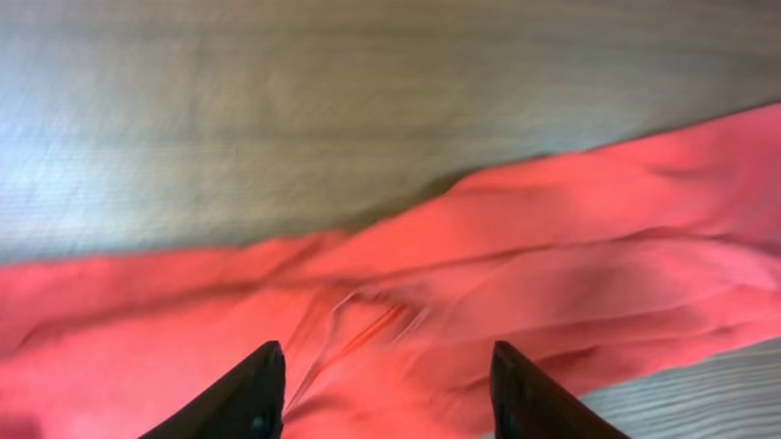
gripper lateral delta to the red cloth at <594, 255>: 13.3 centimeters to the right
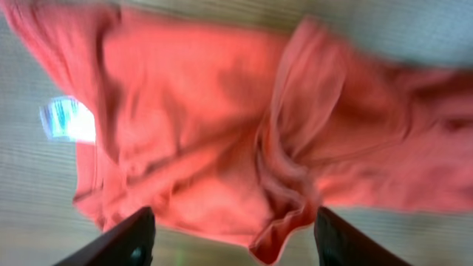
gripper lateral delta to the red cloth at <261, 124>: 1.8 centimeters to the right
